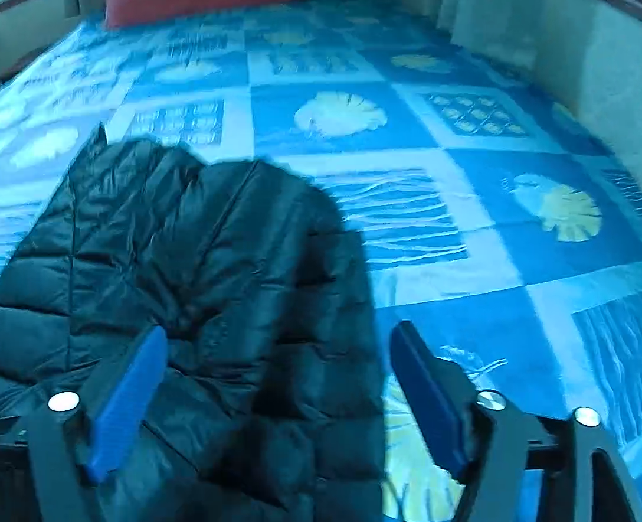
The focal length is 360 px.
What depth does the camera see the surface at <88, 131> at? Answer in a sentence.
The range from the camera to the surface at <88, 131> is 48.2 centimetres.

What's the as-the-crow-flies distance from the surface at <88, 131> to the surface at <475, 249>? Answer in a sentence.
The surface at <475, 249> lies at a distance from the surface at <88, 131> of about 59.0 centimetres.

what depth is the surface at <7, 185> at
Answer in a sentence.
The depth of the surface at <7, 185> is 38.7 centimetres.

Which has more distance from the camera: the surface at <475, 249> or the surface at <433, 475>? Answer in a sentence.
Between the surface at <433, 475> and the surface at <475, 249>, the more distant from the lens is the surface at <475, 249>.

Please determine whether the surface at <491, 263> is closer to the camera than the surface at <547, 103>. True or false?
true

Compute the norm of the vector from the surface at <7, 185> to the surface at <547, 103>. Answer in a sentence.
The distance from the surface at <7, 185> to the surface at <547, 103> is 98.1 centimetres.

Is the surface at <376, 301> less than 60 centimetres out from the lens? True or false?
true

